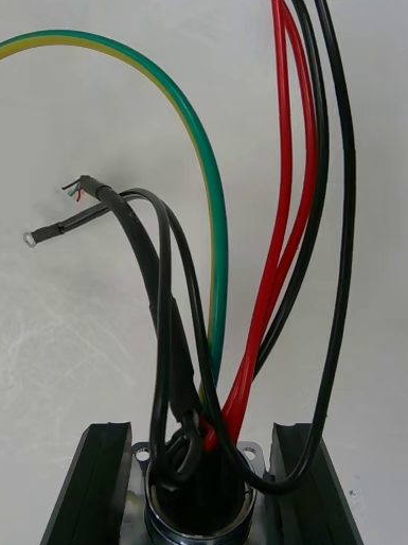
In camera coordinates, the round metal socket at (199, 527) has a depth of 8.2 cm.
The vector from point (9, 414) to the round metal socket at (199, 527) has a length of 14.1 cm.
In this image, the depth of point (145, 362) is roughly 19.2 cm.
